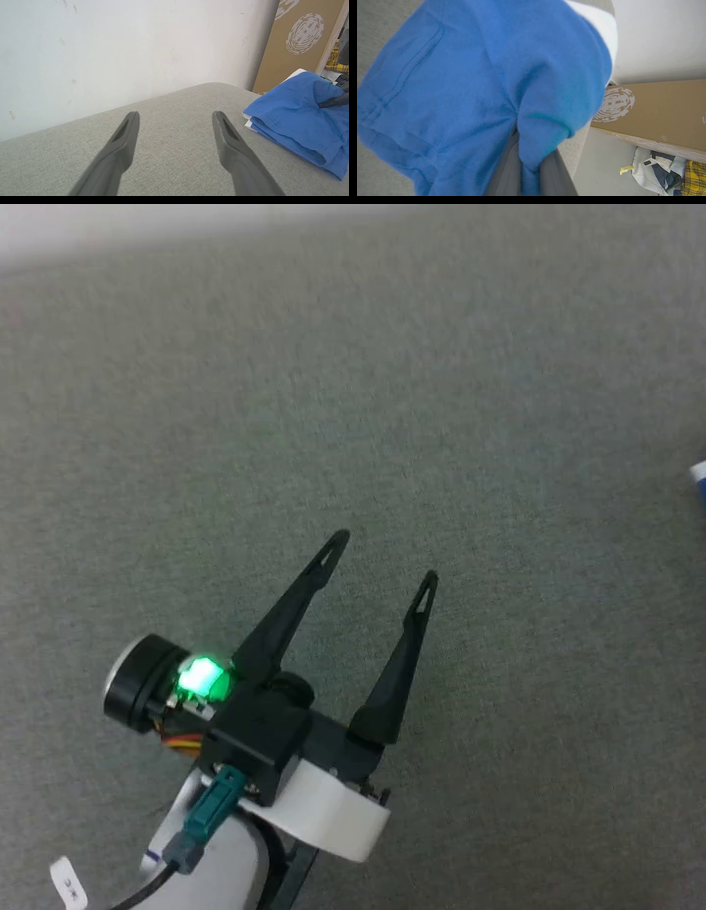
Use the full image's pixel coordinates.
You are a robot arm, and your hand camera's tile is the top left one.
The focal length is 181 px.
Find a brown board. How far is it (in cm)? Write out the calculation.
Location: (308, 22)
Opposite edges: (275, 16), (331, 35)
Size in the image = sqrt((331 - 275)^2 + (35 - 16)^2) = 59 px
Physical size: about 24.8 cm
Distance from the camera = focal length * physical size / size in the image = 181 * 24.8 / 59 = 76.1 cm
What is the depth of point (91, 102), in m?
0.46
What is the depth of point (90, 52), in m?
0.42
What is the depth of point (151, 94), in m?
0.59
